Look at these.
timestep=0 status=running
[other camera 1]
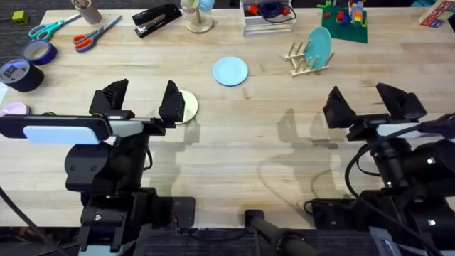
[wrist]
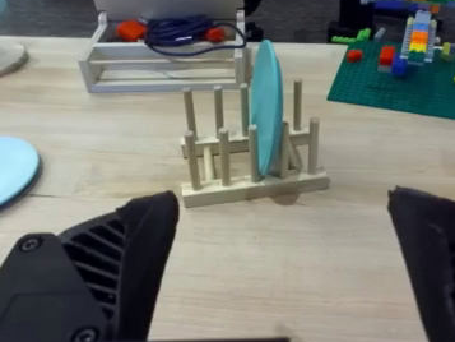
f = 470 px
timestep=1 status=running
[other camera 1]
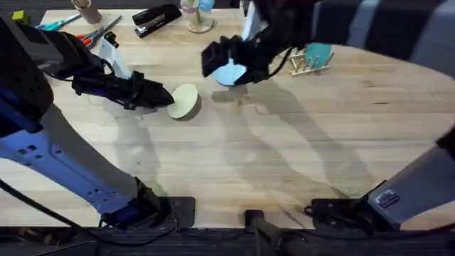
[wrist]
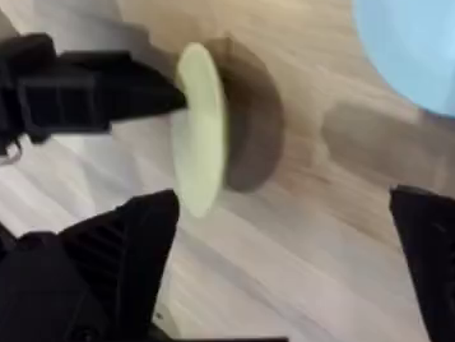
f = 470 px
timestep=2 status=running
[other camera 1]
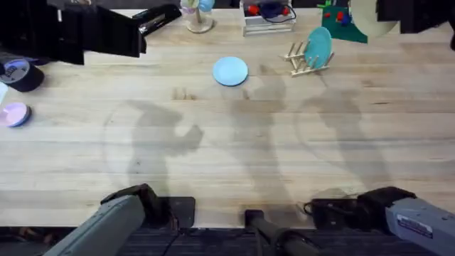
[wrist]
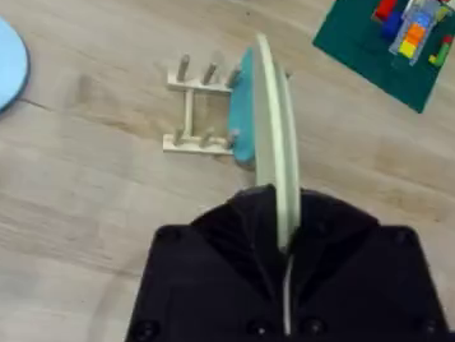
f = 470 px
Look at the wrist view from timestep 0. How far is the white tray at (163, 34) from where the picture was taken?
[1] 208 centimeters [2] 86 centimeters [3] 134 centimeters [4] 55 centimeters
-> [4]
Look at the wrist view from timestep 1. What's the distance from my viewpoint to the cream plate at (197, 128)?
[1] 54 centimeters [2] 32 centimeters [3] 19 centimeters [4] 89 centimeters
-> [2]
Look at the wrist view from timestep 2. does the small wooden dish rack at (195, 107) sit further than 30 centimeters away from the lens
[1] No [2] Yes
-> [2]
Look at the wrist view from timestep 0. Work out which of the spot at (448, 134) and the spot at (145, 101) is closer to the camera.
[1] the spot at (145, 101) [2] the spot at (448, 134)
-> [2]
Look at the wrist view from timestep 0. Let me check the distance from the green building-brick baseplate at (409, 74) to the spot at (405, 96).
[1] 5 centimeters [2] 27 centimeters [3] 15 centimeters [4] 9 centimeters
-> [1]
